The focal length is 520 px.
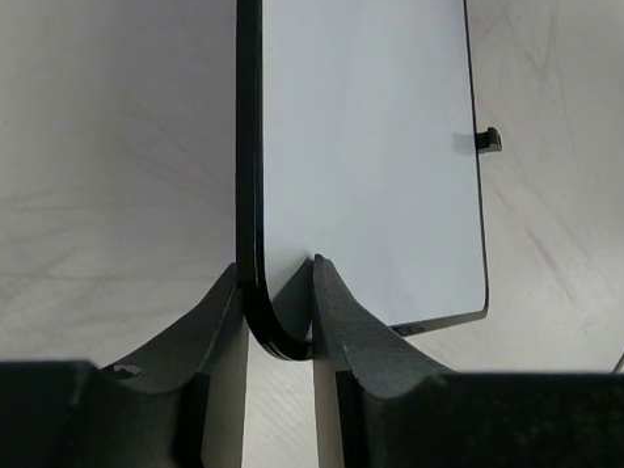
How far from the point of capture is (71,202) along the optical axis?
0.294 meters

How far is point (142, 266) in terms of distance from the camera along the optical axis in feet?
1.005

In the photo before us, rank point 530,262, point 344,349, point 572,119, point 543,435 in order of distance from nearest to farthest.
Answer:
point 543,435
point 344,349
point 530,262
point 572,119

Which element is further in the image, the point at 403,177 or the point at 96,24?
the point at 96,24

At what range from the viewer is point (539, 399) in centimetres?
3.4

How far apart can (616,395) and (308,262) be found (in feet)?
0.375

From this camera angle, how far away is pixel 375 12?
0.699 feet

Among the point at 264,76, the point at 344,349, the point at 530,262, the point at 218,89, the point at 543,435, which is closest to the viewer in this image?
the point at 543,435

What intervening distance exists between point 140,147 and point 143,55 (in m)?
0.061

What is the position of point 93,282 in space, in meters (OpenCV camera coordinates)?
(-0.127, 0.028, 0.294)

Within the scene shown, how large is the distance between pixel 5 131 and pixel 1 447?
30.5cm

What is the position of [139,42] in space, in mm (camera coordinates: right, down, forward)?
(-111, -123, 319)

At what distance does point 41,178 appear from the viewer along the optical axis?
28.8 cm

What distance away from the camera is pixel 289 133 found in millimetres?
145

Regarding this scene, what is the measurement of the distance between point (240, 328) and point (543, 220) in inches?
16.20

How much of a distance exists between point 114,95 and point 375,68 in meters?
0.182

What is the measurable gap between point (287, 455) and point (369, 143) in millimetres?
224

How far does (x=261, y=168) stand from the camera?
0.132 meters

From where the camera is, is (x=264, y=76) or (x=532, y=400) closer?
(x=532, y=400)

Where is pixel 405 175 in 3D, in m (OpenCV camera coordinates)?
(0.041, -0.026, 0.229)

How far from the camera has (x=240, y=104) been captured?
133mm

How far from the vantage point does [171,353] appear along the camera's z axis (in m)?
0.083

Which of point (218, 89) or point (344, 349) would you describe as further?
point (218, 89)
